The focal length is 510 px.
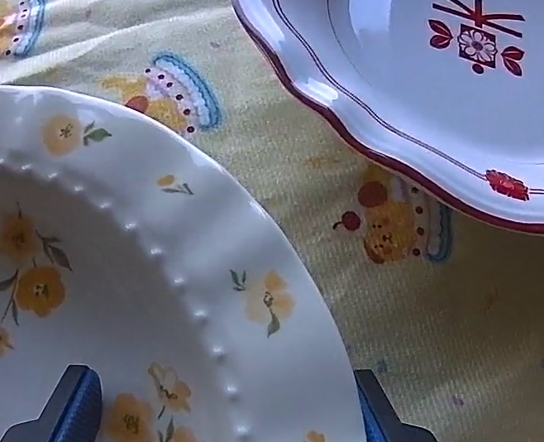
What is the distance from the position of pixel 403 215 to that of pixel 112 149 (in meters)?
0.08

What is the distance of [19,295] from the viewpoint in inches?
4.82

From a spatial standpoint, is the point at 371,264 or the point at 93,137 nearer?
the point at 93,137

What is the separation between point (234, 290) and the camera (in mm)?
102

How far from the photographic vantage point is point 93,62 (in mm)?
167

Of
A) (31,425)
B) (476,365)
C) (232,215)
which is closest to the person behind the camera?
(31,425)

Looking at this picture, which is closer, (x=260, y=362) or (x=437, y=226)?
(x=260, y=362)

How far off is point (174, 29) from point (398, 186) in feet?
0.31

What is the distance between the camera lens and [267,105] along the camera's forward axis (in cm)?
16.0

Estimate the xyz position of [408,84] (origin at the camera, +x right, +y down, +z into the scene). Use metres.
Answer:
(0.044, -0.044, 0.156)

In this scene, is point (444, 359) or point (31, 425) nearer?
point (31, 425)

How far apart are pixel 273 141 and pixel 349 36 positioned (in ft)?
0.15

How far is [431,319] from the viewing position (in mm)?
135

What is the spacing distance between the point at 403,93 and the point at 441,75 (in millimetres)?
18

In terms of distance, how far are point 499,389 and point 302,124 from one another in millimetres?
98

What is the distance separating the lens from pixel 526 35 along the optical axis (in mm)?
168

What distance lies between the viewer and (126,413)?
11.1 cm

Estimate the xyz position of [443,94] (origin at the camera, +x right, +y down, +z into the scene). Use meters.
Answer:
(0.056, -0.041, 0.156)

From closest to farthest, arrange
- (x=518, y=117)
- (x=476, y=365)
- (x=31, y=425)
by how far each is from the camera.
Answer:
(x=31, y=425) < (x=476, y=365) < (x=518, y=117)

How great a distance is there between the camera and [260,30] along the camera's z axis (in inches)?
5.14

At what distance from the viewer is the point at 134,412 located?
0.363ft

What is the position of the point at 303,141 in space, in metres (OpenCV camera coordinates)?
(0.010, -0.024, 0.155)

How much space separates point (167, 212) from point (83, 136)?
30 millimetres
